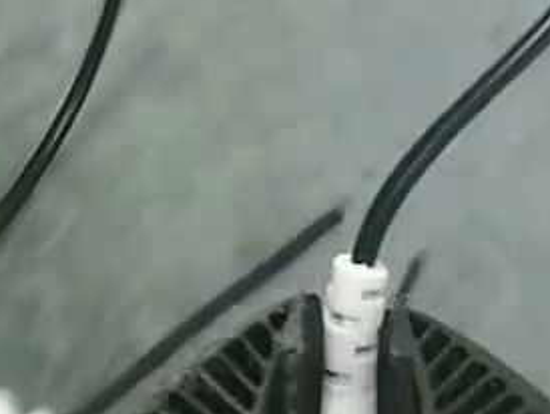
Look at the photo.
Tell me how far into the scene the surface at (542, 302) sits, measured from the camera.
38 cm
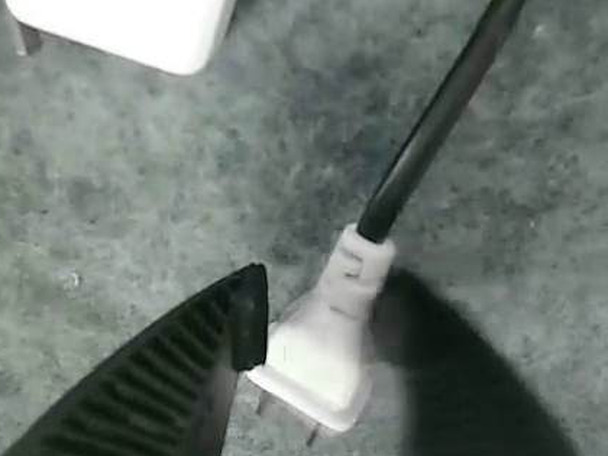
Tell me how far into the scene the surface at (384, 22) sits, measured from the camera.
11 cm
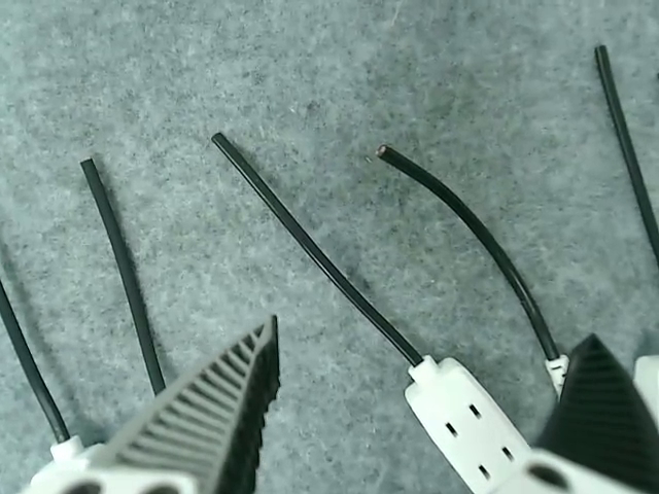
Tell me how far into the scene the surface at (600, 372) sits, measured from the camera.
9 cm
